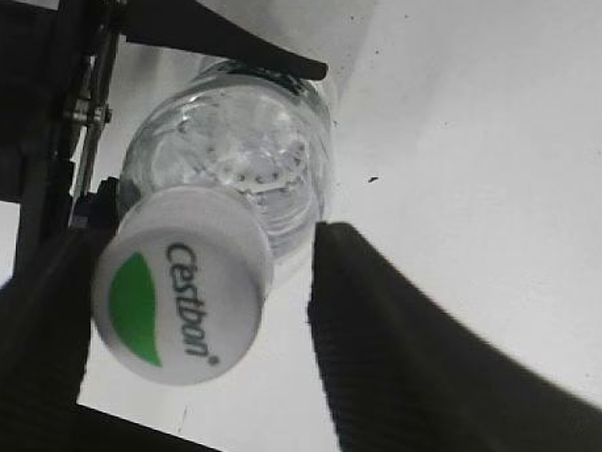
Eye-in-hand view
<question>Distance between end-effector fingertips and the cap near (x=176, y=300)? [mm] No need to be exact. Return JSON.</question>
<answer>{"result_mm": 18}</answer>
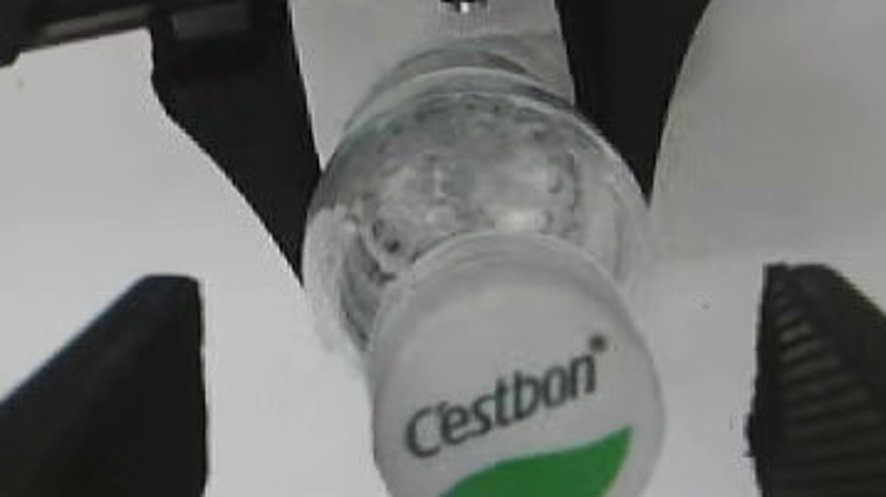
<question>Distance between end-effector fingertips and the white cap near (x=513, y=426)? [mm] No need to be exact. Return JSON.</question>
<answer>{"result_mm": 7}</answer>
